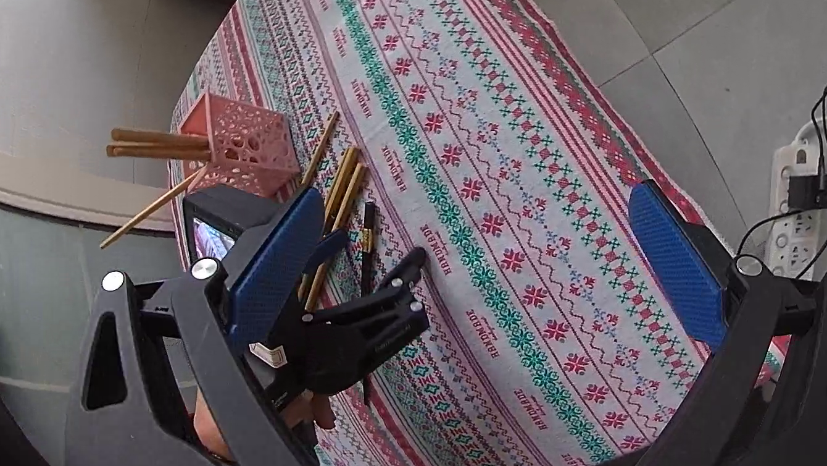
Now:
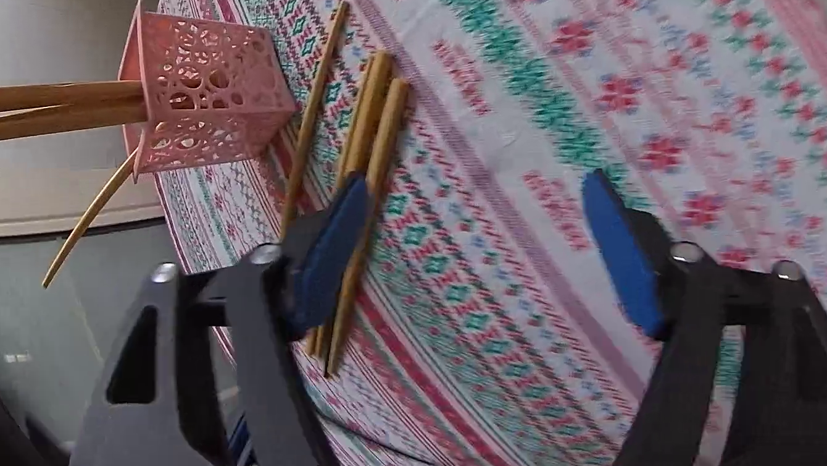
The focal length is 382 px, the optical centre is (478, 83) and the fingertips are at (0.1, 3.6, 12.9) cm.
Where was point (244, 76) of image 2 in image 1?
[269, 144]
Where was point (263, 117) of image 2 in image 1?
[277, 172]
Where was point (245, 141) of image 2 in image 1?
[263, 186]
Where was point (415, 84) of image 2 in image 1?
[370, 168]
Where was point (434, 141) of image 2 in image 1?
[376, 202]
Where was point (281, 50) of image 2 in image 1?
[293, 131]
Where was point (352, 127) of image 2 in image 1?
[332, 188]
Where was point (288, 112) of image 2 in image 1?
[294, 172]
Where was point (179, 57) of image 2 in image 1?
[230, 125]
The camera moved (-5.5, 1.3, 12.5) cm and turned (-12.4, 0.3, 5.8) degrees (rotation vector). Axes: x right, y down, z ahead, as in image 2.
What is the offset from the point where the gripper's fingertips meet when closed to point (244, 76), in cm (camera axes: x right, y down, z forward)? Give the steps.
Match in image 1: (269, 144)
Lens distortion: too large to triangulate
Depth ≈ 19.4 cm
Right of the camera ≈ -13.7 cm
Down from the camera ≈ -0.4 cm
From the fingertips = (right, down, depth) − fingertips = (-13.7, -0.4, 19.4) − (0.1, 3.6, 12.9) = (-13.8, -4.0, 6.5) cm
Would closing now pinch that exact spot? no
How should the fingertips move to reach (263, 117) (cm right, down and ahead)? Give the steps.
Match in image 1: (277, 172)
Lens distortion: too large to triangulate
Depth ≈ 19.7 cm
Right of the camera ≈ -12.5 cm
Down from the camera ≈ 2.0 cm
From the fingertips = (right, down, depth) − fingertips = (-12.5, 2.0, 19.7) − (0.1, 3.6, 12.9) = (-12.6, -1.6, 6.8) cm
Would closing now pinch that exact spot? no
